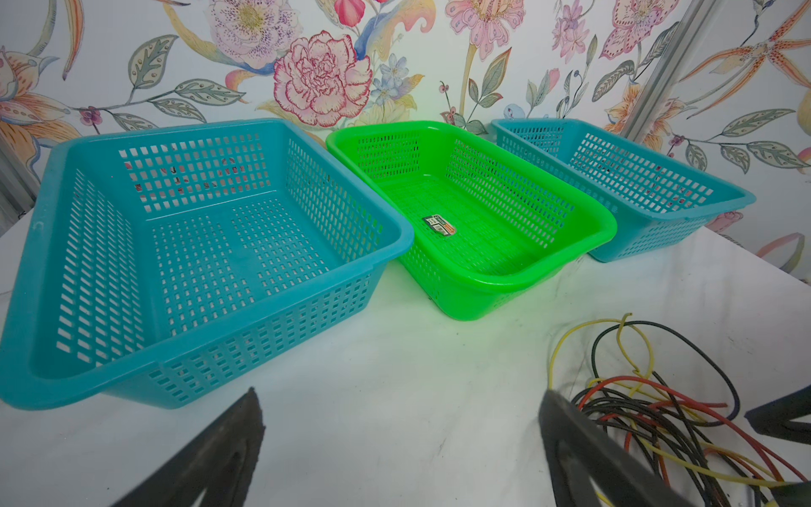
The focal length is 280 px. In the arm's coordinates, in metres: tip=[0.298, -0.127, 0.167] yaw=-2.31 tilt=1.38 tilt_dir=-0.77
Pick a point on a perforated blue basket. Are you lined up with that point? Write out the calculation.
Perforated blue basket: at (209, 241)
Where the gripper would land, going straight down: below the picture
Offset right in the picture: about -0.235 m
Offset up in the picture: about 0.256 m
Picture right, in the arm's axes = (cos(yaw), sin(yaw)) = (cos(-2.31), sin(-2.31)) = (-0.674, -0.739)
Picture up, in the arm's axes = (-sin(yaw), cos(yaw)) = (0.739, -0.674)
Move = offset right * picture right + offset up * picture up = -0.235 * (-0.674, -0.739) + 0.256 * (0.739, -0.674) = (0.348, 0.001) m
Target = tip + move = (0.298, -0.127) + (0.348, 0.001) = (0.646, -0.126) m
Distance to move = sqrt(0.348^2 + 0.001^2) = 0.348 m
Lined up (within 0.02 m)? 0.348 >= 0.02, so no
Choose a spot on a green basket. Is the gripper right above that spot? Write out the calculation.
Green basket: at (525, 220)
Where the gripper would land, going straight down: below the picture
Offset right in the picture: about 0.207 m
Offset up in the picture: about 0.324 m
Picture right, in the arm's axes = (cos(yaw), sin(yaw)) = (cos(-2.31), sin(-2.31)) = (-0.674, -0.739)
Picture up, in the arm's axes = (-sin(yaw), cos(yaw)) = (0.739, -0.674)
Move = offset right * picture right + offset up * picture up = 0.207 * (-0.674, -0.739) + 0.324 * (0.739, -0.674) = (0.100, -0.371) m
Target = tip + move = (0.298, -0.127) + (0.100, -0.371) = (0.398, -0.498) m
Distance to move = sqrt(0.100^2 + (-0.371)^2) = 0.384 m
Lined up (within 0.02 m)? 0.384 >= 0.02, so no
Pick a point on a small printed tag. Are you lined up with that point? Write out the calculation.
Small printed tag: at (435, 220)
Where the gripper would land, going straight down: below the picture
Offset right in the picture: about 0.072 m
Offset up in the picture: about 0.342 m
Picture right, in the arm's axes = (cos(yaw), sin(yaw)) = (cos(-2.31), sin(-2.31)) = (-0.674, -0.739)
Picture up, in the arm's axes = (-sin(yaw), cos(yaw)) = (0.739, -0.674)
Move = offset right * picture right + offset up * picture up = 0.072 * (-0.674, -0.739) + 0.342 * (0.739, -0.674) = (0.204, -0.284) m
Target = tip + move = (0.298, -0.127) + (0.204, -0.284) = (0.502, -0.411) m
Distance to move = sqrt(0.204^2 + (-0.284)^2) = 0.350 m
Lined up (within 0.02 m)? 0.350 >= 0.02, so no
